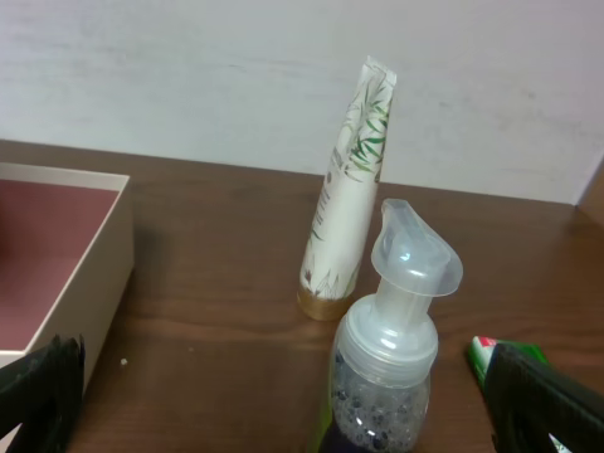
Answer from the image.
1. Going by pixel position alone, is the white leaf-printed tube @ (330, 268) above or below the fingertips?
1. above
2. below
1
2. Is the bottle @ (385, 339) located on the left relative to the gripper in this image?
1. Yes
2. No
2
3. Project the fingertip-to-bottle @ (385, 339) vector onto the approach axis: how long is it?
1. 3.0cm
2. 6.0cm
2
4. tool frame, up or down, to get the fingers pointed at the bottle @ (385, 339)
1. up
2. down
2
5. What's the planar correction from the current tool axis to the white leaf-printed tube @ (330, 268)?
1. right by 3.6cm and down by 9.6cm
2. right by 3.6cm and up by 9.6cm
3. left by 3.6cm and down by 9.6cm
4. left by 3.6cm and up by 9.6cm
1
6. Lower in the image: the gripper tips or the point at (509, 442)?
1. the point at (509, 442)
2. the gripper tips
1
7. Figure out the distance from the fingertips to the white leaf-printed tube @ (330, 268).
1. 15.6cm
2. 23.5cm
2
